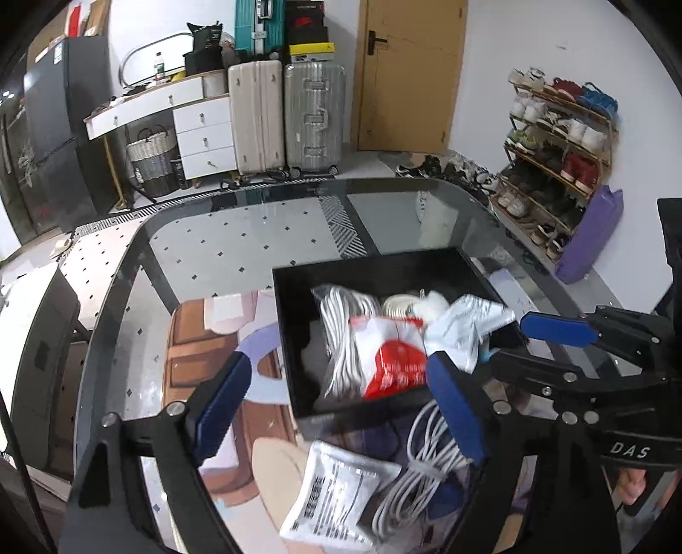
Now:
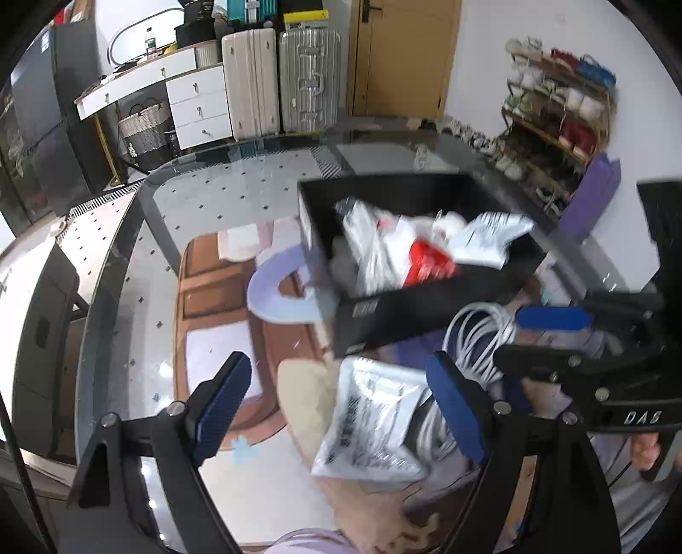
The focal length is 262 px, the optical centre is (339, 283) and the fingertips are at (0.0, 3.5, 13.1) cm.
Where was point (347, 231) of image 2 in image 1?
[324, 316]
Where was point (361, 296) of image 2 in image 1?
[322, 404]
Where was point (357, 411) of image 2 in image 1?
[321, 490]
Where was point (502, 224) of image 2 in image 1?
[483, 313]
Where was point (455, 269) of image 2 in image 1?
[427, 367]
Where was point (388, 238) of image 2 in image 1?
[357, 337]
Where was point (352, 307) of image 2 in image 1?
[310, 419]
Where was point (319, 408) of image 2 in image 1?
[288, 482]
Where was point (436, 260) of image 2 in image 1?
[403, 365]
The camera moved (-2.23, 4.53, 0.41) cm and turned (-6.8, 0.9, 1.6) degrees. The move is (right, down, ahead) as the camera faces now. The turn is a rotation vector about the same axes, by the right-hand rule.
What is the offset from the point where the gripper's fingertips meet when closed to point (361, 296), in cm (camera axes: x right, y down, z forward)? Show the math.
Match in image 1: (322, 404)
Lens distortion: too large to triangulate
Depth by eye ≈ 12.4 cm
Right of the camera = (x − centre x) × depth / focal length = (361 − 339) × 12.4 / 262 = 1.0 cm
Down from the camera = (y − centre y) × depth / focal length = (296 − 283) × 12.4 / 262 = 0.6 cm
Offset = (right, down, depth) − fingertips = (1.0, 0.6, 12.4) − (0.0, 3.5, 13.1) = (1.0, -2.9, -0.7) cm
If I closed now, would that point be between the fingertips? no
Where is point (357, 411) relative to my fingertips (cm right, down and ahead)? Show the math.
Match in image 1: (321, 490)
Lens distortion: too large to triangulate
Depth by eye ≈ 15.3 cm
Right of the camera ≈ 1.2 cm
Down from the camera ≈ 8.2 cm
Offset = (right, down, depth) − fingertips = (1.2, 8.2, 15.3) − (0.0, 3.5, 13.1) = (1.2, 4.7, 2.2) cm
If I closed now, would that point be between the fingertips? no
